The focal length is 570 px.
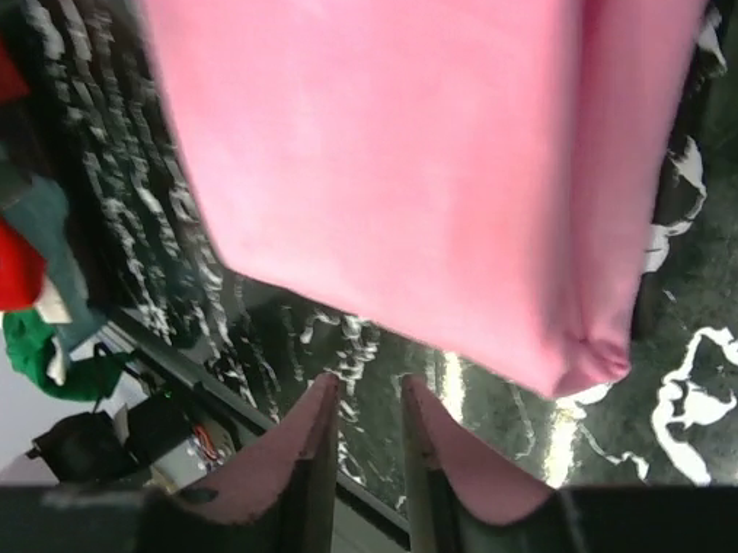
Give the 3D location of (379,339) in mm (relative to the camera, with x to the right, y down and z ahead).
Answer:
(6, 35, 313)

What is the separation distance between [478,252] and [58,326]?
0.506 metres

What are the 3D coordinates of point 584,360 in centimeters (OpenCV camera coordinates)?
(7.1, 2.8, 18.7)

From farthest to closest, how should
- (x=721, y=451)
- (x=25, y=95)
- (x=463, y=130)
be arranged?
(x=25, y=95) → (x=721, y=451) → (x=463, y=130)

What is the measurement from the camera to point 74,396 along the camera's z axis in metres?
0.611

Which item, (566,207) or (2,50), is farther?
(2,50)

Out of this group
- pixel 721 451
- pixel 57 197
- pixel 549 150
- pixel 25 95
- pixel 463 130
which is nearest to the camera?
pixel 549 150

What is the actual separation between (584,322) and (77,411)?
87.7cm

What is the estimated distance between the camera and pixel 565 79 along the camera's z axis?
143 millimetres

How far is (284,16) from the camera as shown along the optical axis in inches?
8.48

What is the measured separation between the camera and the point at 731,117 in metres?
0.152

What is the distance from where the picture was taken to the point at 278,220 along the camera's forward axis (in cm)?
26.1

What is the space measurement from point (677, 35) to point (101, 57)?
36.4 centimetres

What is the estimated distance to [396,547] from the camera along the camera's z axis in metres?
0.421

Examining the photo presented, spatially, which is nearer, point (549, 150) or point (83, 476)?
point (549, 150)

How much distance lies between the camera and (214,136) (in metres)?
0.268

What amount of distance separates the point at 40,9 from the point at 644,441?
0.476 m

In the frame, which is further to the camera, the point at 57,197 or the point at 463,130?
the point at 57,197

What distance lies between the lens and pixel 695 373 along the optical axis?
19.0 cm

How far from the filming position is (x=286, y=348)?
39.7 centimetres

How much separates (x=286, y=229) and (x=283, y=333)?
145mm

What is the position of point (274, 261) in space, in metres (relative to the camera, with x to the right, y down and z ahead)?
(-0.046, -0.007, 0.278)

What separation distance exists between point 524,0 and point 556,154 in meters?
0.039
